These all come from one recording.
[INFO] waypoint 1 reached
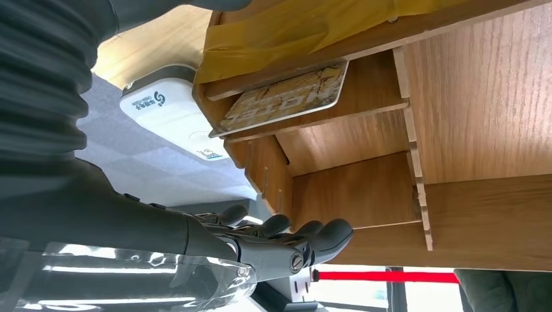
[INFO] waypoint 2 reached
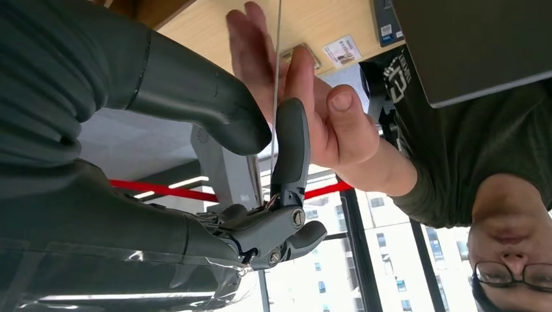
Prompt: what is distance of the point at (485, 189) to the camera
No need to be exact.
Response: 0.56 metres.

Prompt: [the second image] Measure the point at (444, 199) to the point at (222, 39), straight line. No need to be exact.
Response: 0.56 metres.

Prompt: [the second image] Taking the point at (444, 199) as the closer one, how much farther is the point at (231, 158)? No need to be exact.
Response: 0.72 metres.

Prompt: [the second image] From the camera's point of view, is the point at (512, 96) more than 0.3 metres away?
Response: Yes.

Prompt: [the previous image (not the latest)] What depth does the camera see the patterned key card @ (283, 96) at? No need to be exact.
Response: 0.12 metres.

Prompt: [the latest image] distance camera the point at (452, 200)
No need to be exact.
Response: 0.62 metres.

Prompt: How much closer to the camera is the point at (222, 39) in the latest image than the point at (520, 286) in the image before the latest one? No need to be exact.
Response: 0.16 metres.

